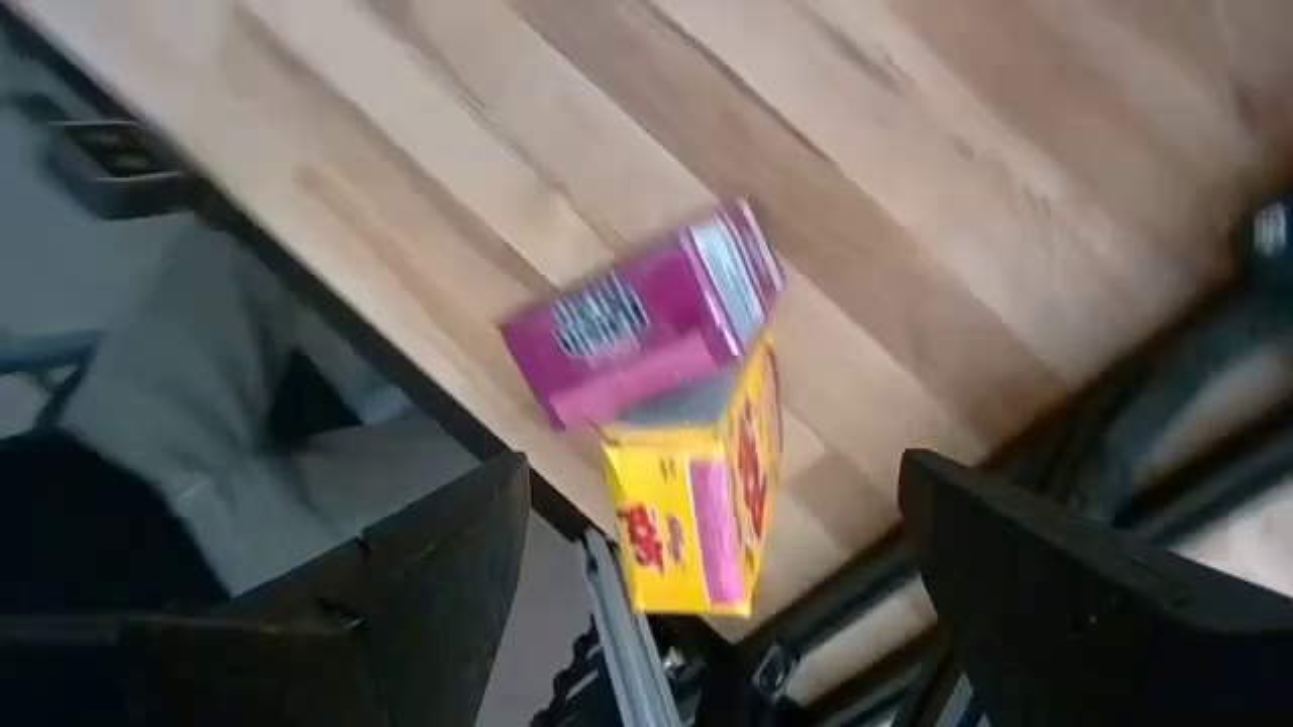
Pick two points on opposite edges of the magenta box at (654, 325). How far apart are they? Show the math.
Physical size ≈ 4.1 cm
Edge pixels: (620, 260), (685, 382)
Apparent size = √((685 − 620)² + (382 − 260)²) = 138 px
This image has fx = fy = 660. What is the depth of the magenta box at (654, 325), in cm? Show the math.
Depth = focal length × physical size / apparent size = 660 × 4.1 / 138 = 19.6 cm
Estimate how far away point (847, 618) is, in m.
0.33
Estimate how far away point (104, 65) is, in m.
0.37
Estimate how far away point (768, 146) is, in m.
0.28
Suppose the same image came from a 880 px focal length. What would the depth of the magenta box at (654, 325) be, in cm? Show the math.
Depth = focal length × physical size / apparent size = 880 × 4.1 / 138 = 26.1 cm
